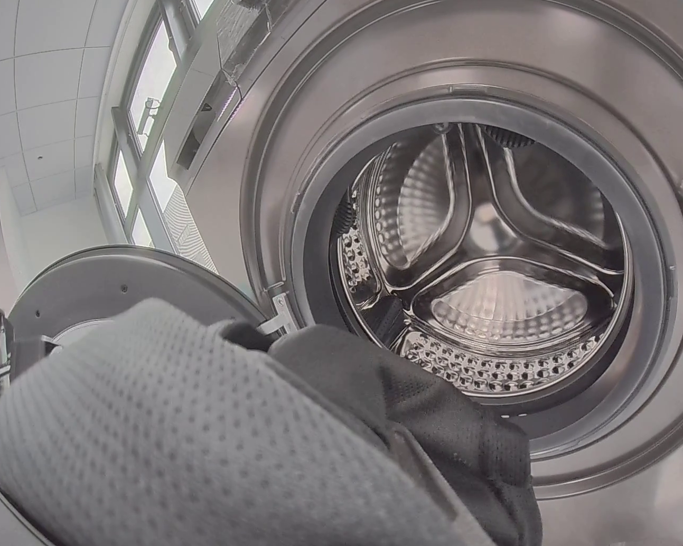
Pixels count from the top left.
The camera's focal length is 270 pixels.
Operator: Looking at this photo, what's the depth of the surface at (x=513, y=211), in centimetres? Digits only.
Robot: 36.9
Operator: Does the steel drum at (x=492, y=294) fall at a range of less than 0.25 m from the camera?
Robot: No
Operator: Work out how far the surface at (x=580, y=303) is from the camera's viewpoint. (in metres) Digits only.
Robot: 0.352
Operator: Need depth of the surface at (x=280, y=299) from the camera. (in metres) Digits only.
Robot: 0.324
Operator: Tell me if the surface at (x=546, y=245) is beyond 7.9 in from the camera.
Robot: Yes
